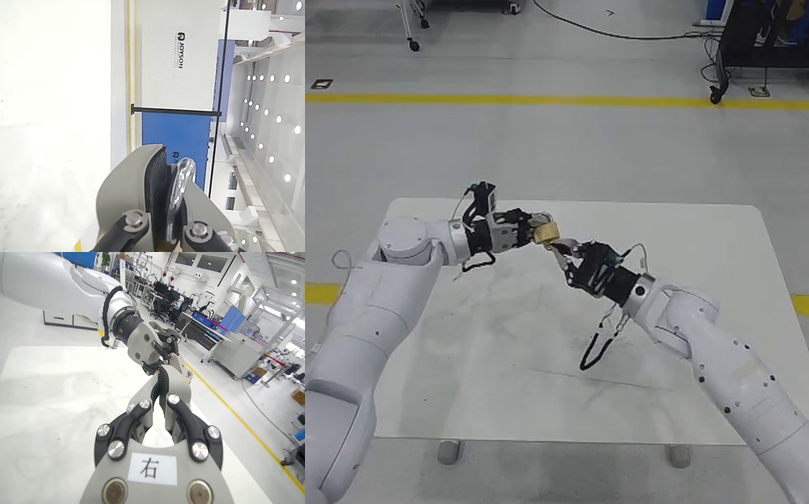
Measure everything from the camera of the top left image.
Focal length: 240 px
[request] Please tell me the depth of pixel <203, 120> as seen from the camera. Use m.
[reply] 3.309 meters
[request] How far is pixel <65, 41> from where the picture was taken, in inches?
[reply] 18.2 inches
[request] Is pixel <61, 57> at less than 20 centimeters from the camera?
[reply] no
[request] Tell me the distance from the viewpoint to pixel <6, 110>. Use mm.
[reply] 325 millimeters
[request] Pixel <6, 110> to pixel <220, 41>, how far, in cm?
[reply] 335.0 centimeters
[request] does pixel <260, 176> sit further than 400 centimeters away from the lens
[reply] yes
